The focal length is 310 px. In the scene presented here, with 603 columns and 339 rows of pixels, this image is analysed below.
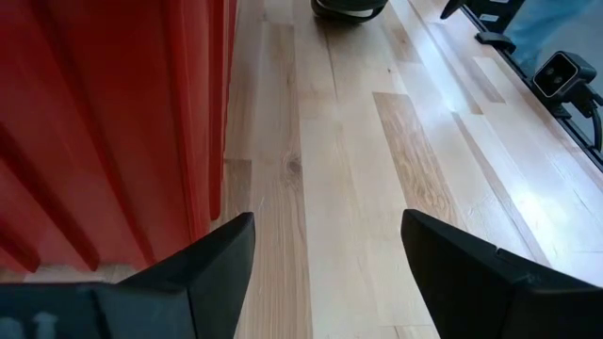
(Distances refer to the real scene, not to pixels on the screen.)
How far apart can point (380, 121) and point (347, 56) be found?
0.123 meters

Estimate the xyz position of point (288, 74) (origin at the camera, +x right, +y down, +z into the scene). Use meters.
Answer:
(-0.018, -0.113, 0.352)

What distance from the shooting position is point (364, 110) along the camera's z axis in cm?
33.1

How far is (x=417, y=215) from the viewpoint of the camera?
99mm

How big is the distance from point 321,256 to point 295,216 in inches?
1.47

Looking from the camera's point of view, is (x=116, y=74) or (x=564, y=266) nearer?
(x=116, y=74)

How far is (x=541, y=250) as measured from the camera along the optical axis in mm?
251

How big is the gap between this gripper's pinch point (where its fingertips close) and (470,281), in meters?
0.049

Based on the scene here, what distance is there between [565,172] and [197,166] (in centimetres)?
36.9

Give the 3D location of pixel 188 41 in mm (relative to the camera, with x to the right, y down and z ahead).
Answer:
(-35, -40, 93)

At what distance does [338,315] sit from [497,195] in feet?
0.633

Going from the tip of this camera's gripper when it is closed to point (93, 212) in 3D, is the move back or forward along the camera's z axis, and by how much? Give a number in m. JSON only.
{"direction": "forward", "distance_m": 0.037}

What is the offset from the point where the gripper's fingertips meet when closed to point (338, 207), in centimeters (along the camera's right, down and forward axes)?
(1.8, 0.9, 13.8)

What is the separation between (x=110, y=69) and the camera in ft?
0.300

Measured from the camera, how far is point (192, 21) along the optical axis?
94 mm

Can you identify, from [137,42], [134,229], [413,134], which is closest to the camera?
[137,42]

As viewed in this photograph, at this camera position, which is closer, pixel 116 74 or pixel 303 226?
pixel 116 74

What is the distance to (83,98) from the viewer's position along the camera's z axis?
0.323 feet

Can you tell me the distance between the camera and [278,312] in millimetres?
190

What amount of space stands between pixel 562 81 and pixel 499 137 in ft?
0.403

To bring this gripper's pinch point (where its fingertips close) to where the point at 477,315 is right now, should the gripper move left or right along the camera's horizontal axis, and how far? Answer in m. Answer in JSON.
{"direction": "right", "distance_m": 0.029}

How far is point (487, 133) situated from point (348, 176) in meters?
0.187

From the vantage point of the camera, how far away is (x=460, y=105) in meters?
0.365

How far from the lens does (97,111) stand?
0.103 meters

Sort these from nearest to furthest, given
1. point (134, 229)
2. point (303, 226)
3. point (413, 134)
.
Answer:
point (134, 229)
point (303, 226)
point (413, 134)

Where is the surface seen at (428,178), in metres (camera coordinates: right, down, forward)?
(0.115, 0.005, 0.282)

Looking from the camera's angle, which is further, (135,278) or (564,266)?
(564,266)
